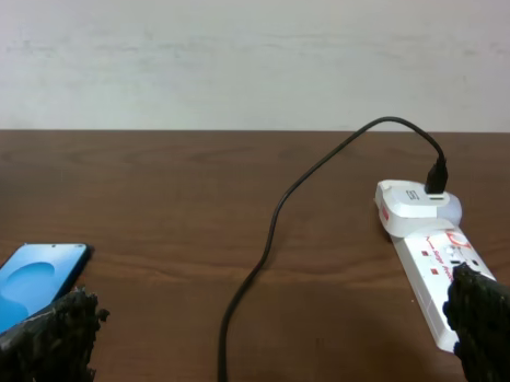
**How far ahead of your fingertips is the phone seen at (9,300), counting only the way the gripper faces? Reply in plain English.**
Roughly 160 millimeters.

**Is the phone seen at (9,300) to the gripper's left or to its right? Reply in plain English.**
Looks like left.

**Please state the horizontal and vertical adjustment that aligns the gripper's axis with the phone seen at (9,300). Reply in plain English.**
It's 214 millimeters left and 146 millimeters down in the gripper's frame.

